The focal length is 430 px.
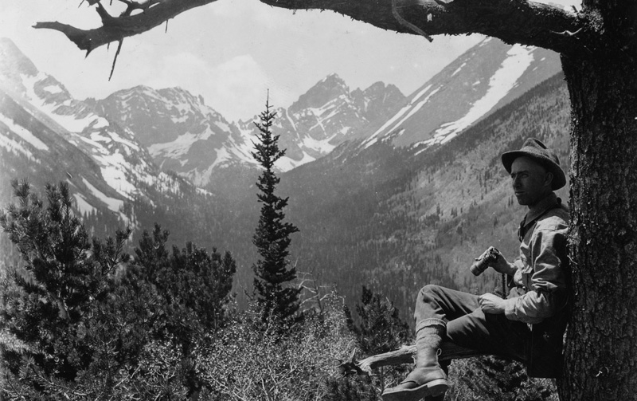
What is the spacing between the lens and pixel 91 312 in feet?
33.6

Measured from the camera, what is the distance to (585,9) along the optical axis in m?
2.66

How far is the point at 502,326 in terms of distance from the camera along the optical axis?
3.05 meters

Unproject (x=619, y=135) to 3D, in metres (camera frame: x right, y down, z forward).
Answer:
(1.80, -0.39, 2.54)

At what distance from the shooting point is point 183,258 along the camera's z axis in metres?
20.6

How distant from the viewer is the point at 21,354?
344 inches

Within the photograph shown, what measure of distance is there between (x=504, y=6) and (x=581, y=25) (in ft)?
1.66

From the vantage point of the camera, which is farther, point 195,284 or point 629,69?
point 195,284

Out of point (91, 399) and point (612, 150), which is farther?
point (91, 399)

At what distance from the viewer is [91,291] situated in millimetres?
10320

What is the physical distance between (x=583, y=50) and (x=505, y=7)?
555 mm

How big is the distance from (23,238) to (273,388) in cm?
900

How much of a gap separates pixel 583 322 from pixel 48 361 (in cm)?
1039

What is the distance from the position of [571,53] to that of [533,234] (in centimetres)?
120

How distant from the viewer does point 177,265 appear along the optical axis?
67.4 ft

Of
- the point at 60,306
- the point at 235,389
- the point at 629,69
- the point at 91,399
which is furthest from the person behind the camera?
the point at 235,389

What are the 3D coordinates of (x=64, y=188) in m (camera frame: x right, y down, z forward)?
(-5.97, -0.28, 10.02)

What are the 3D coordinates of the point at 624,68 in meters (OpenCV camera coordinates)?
(1.81, -0.78, 2.52)

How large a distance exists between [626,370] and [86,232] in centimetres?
1108

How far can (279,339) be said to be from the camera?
819 inches

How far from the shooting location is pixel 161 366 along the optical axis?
14.7 m

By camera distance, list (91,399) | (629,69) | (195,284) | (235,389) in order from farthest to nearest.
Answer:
(195,284), (235,389), (91,399), (629,69)

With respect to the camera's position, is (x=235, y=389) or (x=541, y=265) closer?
(x=541, y=265)
